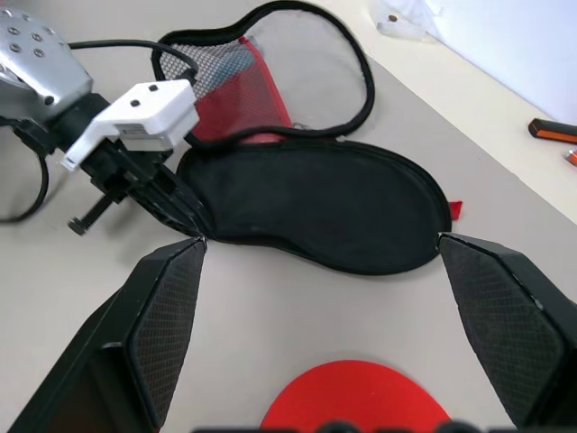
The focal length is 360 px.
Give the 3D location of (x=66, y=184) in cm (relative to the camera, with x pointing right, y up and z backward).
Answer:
(-18.7, 2.7, -30.4)

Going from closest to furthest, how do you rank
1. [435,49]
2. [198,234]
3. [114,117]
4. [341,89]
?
[114,117]
[198,234]
[341,89]
[435,49]

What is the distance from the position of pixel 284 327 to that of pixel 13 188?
25.1 centimetres

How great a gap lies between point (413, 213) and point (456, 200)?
5.8 centimetres

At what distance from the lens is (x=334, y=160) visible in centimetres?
35.5

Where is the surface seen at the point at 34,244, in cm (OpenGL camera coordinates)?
(-19.0, -2.2, -26.9)

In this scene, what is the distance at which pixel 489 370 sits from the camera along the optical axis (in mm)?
79

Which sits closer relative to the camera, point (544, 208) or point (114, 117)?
point (114, 117)

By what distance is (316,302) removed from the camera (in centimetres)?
27.1

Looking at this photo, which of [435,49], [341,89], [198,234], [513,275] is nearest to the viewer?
[513,275]

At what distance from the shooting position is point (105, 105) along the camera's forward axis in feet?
0.789

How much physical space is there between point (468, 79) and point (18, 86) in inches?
23.41

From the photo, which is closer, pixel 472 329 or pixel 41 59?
pixel 472 329

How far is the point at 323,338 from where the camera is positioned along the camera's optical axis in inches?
10.01

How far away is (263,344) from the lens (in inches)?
9.69

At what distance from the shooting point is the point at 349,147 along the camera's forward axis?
1.197ft

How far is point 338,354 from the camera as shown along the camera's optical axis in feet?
0.819

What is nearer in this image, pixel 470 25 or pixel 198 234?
pixel 198 234

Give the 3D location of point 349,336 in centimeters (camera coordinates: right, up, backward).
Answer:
(4.8, -8.7, -25.8)

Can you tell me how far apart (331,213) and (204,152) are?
13.4cm

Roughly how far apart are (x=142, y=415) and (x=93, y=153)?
20.3 cm

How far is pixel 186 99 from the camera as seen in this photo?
213 mm

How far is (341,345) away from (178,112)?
19.0cm
